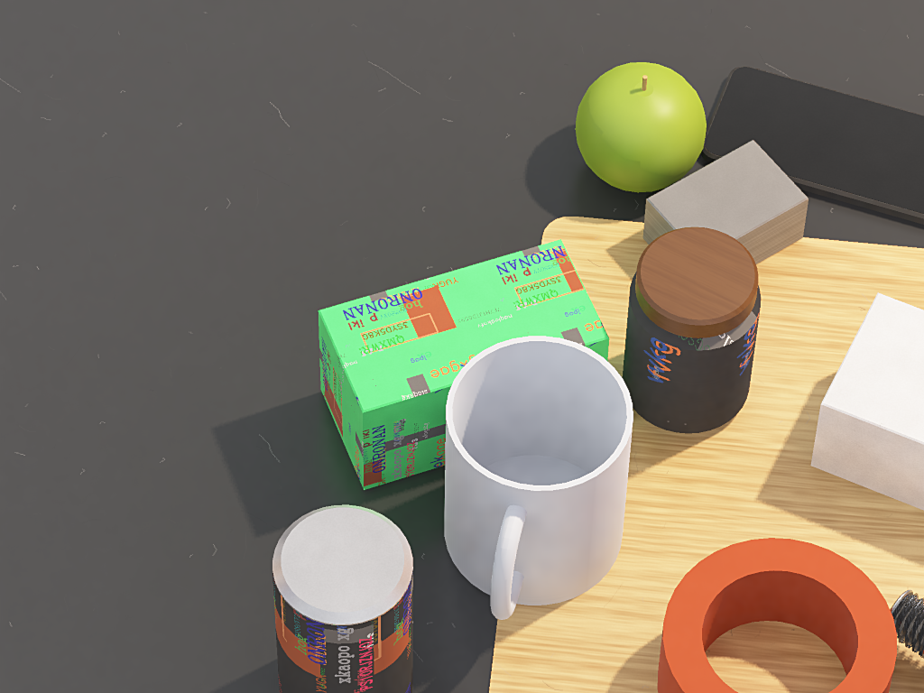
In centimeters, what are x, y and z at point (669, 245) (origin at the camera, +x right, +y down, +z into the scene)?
(10.5, -5.1, 185.2)

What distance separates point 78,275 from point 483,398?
259mm

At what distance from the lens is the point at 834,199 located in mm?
1999

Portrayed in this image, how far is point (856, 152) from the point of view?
2.01 m

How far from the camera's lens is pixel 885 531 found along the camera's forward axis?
1.87m

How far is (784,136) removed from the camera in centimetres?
201.3

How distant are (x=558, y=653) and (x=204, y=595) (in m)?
0.18

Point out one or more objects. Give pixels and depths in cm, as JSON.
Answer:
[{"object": "jar", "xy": [691, 330], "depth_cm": 183.0}, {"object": "mug", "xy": [536, 439], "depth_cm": 188.2}]

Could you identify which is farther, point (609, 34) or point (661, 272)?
point (609, 34)

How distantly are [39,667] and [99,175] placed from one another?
310 millimetres

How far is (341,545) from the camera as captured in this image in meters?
1.72

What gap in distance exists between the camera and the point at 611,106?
6.419ft

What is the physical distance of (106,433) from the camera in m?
1.91

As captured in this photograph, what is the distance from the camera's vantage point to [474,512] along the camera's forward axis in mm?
1798

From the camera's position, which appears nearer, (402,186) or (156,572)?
(156,572)

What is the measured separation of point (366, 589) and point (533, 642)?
152mm

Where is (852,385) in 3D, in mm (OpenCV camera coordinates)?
(198, 20, 1856)

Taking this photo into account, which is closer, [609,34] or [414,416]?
[414,416]
